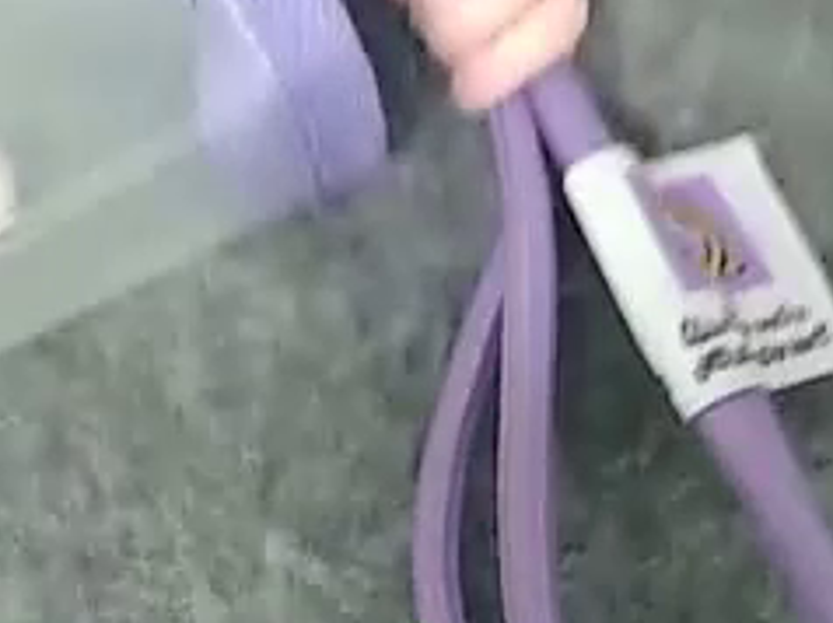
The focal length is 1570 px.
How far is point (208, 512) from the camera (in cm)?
18.0
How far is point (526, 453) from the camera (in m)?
0.171
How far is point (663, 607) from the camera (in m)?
0.178
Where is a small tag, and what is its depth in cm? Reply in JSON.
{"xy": [698, 243], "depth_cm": 17.1}
